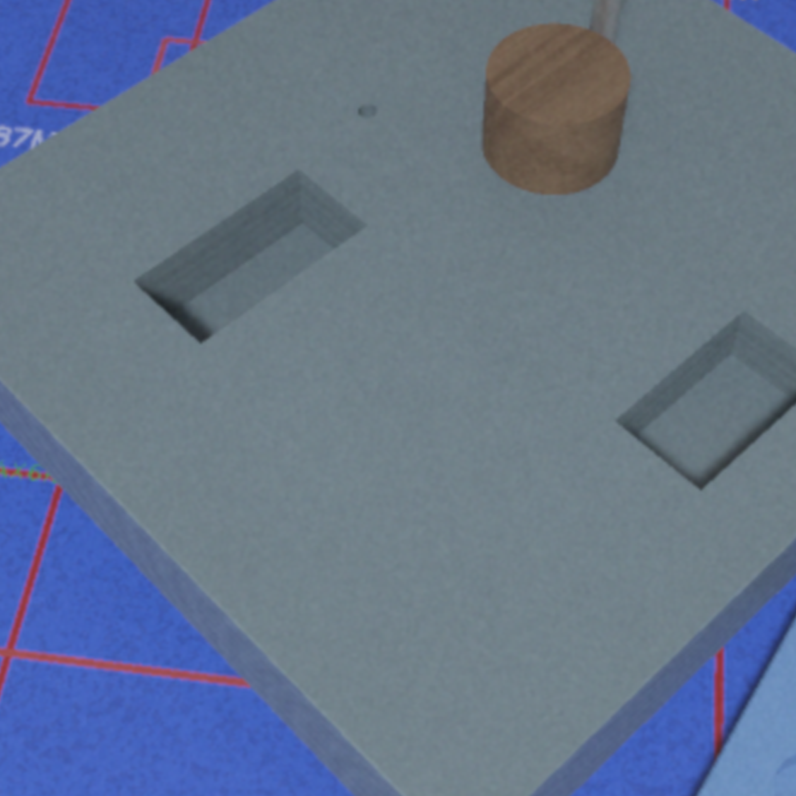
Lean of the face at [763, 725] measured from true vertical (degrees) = 90
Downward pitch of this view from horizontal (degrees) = 56
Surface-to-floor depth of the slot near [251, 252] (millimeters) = 19
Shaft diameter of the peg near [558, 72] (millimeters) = 33
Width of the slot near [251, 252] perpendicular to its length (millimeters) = 24
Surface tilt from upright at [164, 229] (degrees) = 90
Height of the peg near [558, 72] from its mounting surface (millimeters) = 23
